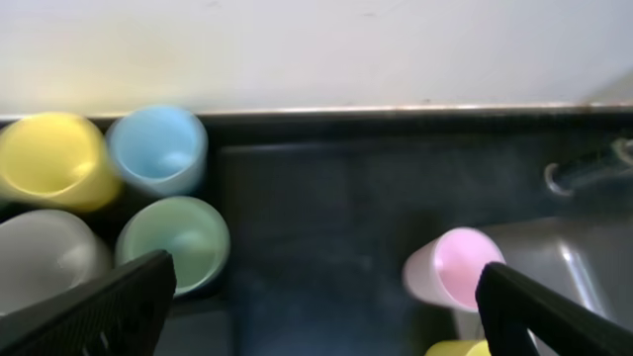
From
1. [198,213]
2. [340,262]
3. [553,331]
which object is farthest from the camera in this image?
[340,262]

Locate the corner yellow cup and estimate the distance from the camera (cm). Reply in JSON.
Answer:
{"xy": [49, 157], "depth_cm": 25.7}

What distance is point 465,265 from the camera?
0.323 meters

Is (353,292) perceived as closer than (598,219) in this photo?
Yes

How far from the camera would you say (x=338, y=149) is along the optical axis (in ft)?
1.349

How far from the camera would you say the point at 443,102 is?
35.6 cm

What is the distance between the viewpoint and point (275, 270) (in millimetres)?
338

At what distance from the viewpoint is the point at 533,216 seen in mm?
451

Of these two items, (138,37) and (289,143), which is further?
(289,143)

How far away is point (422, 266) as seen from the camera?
0.326 meters

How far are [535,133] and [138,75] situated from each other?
544mm

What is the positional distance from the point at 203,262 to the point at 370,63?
22.0 centimetres

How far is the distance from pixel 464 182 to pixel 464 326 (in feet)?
0.611

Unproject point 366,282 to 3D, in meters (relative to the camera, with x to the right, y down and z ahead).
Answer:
(0.064, 0.115, 0.358)

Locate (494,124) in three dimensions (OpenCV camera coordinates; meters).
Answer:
(0.253, -0.075, 0.436)

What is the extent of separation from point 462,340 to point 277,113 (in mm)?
324

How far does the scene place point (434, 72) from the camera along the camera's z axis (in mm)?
303

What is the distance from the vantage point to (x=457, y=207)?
425 mm
